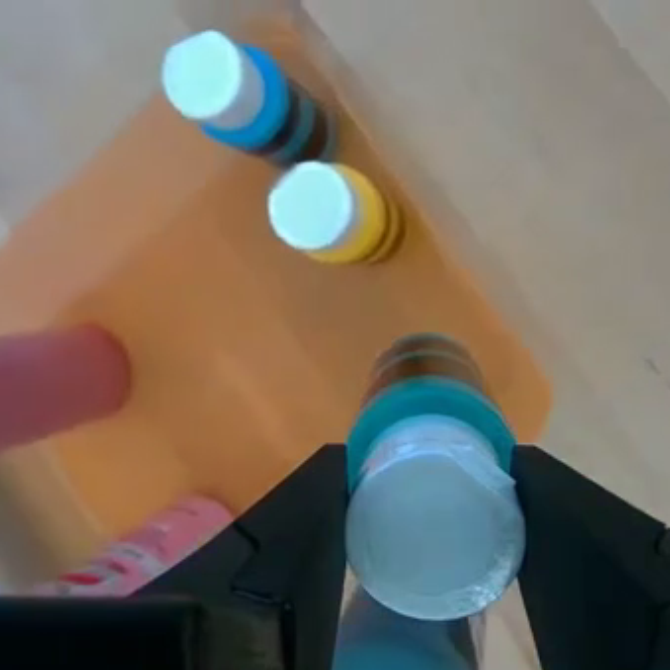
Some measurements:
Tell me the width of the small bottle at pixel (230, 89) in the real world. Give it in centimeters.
3.2 cm
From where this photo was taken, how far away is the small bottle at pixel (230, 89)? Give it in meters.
0.200 m
